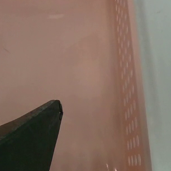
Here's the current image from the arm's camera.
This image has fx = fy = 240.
36 centimeters: is the pink basket at x=132, y=53 farther than that from the camera? no
Compute the depth of the spot at pixel x=37, y=59 in camera coordinates. approximately 29.5 centimeters
I want to know how far the spot at pixel x=150, y=47 is from the pink basket at x=132, y=53. approximately 9.6 centimeters
For this image, determine the depth of the spot at pixel x=52, y=93. approximately 28.1 centimeters
If I'm looking through this camera, how far away is the spot at pixel x=109, y=62? approximately 29.0 centimeters
Is the spot at pixel x=145, y=4 nearer the camera than the spot at pixel x=72, y=140 is? no
Guess how far the spot at pixel x=77, y=18 is from the lens. approximately 31.1 centimeters
